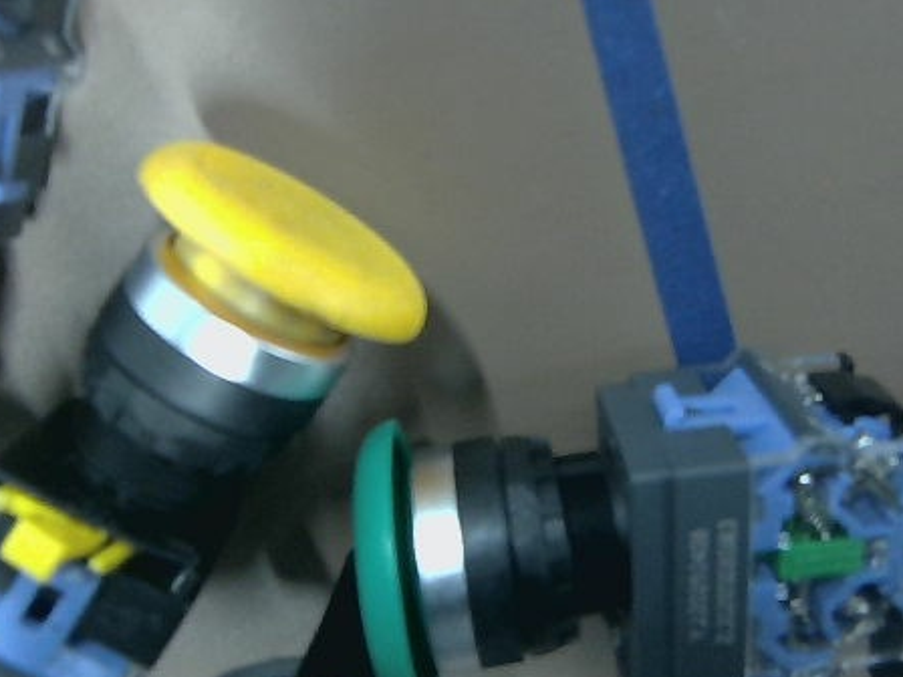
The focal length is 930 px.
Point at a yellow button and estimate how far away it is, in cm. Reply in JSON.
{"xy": [277, 230], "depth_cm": 11.2}
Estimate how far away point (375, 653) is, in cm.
11.6
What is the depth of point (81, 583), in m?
0.111
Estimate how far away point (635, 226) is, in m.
0.146
